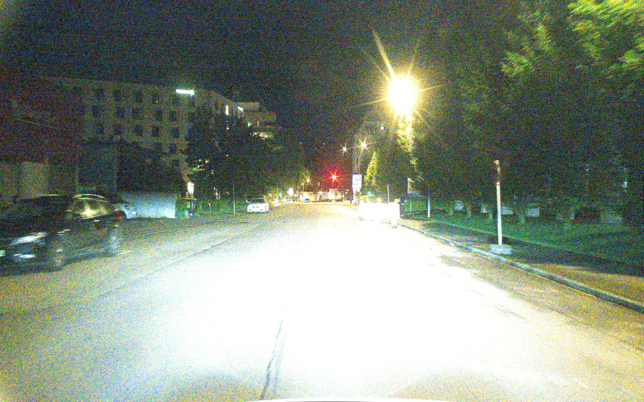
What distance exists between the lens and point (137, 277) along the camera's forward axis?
9842 millimetres

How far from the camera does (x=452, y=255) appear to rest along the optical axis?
1463cm

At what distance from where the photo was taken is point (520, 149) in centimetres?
1705

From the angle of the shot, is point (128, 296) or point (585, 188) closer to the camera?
point (128, 296)

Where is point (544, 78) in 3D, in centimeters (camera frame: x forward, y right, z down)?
(1537, 616, -324)

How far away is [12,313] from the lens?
693 centimetres

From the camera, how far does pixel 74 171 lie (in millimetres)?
32671

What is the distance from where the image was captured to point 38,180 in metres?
28.3

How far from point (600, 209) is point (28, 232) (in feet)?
49.5

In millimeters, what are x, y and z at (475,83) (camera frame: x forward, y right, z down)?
(20409, 5575, -4112)

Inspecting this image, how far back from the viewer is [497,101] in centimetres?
1931

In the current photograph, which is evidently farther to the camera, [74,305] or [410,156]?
[410,156]

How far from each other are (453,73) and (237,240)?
41.4ft

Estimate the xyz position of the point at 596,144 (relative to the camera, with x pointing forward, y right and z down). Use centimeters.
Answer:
(1461, 727, -137)

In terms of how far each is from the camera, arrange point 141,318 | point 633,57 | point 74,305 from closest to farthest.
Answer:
point 141,318, point 74,305, point 633,57

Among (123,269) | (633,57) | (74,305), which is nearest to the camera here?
(74,305)

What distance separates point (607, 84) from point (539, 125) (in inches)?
193

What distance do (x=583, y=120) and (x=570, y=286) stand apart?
645cm

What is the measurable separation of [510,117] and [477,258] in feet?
22.2

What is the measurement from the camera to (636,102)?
1058 cm

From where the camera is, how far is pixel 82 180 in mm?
37397

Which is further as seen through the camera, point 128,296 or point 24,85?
point 24,85

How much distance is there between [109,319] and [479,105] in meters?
16.5
